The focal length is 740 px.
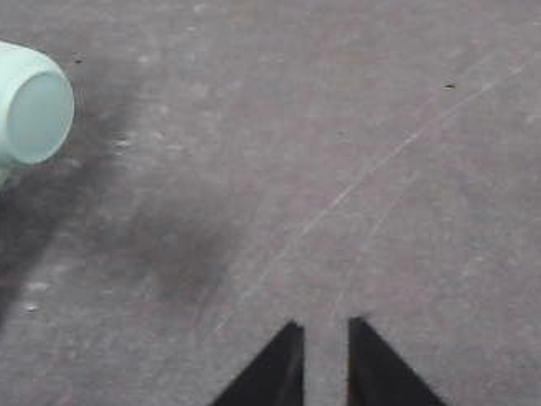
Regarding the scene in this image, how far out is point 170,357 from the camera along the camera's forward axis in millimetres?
271

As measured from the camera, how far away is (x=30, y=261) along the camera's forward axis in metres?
0.310

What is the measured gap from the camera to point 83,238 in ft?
1.057

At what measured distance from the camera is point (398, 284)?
0.988 feet

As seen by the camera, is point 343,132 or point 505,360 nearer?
point 505,360

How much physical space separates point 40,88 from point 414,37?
0.345 meters

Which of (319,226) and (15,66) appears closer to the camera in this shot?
(15,66)

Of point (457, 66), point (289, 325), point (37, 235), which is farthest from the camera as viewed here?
point (457, 66)

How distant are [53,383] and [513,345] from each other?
0.539ft

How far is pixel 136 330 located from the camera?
11.08 inches

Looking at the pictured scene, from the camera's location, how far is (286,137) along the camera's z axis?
1.272 feet

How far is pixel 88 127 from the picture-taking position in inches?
15.43

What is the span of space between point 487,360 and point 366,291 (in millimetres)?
54

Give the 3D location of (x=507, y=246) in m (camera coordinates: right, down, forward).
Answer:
(0.103, 0.019, 0.319)

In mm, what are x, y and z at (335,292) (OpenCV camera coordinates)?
(26, 36, 297)

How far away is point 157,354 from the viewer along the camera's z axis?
10.74 inches

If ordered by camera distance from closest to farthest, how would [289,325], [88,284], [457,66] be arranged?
[289,325] → [88,284] → [457,66]

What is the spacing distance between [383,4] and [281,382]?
477 millimetres

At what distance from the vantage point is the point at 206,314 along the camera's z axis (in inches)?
11.33

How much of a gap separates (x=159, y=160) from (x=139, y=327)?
0.358 ft

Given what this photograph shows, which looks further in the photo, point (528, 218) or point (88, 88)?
point (88, 88)

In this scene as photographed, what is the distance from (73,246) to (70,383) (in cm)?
7.2

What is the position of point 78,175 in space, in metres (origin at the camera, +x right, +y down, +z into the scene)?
(-0.090, -0.013, 0.358)
